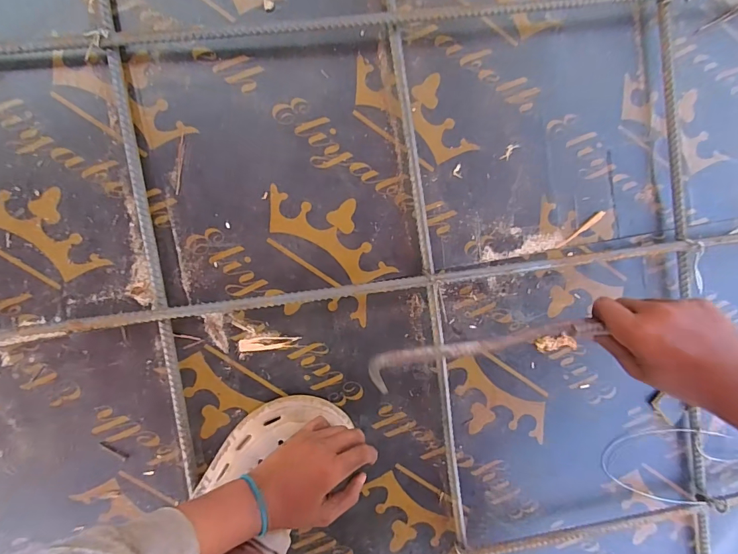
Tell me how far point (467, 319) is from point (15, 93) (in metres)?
0.57

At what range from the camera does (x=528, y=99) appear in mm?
492

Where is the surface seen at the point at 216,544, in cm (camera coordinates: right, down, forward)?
(-13.1, 22.9, 35.2)

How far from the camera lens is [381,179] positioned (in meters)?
0.48

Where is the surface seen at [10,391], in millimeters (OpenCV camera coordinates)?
(-404, 129, 463)

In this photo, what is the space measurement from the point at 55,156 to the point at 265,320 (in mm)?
290

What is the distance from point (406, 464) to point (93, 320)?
1.302 feet

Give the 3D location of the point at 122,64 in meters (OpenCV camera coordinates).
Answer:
(-0.268, -0.231, 0.447)

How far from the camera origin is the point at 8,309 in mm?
455

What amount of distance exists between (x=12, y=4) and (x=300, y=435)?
54.3 centimetres

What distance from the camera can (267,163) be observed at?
46.8cm

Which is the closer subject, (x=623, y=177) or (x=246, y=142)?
(x=246, y=142)

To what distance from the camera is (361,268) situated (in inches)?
19.09

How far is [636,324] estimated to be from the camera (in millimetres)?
349

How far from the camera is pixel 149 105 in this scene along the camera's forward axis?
0.46 metres

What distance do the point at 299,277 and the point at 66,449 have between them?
1.078ft

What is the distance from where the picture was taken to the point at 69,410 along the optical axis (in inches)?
18.34

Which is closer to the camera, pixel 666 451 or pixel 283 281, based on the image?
pixel 283 281

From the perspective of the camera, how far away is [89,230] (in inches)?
18.19

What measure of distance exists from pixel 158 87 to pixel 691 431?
2.528 ft
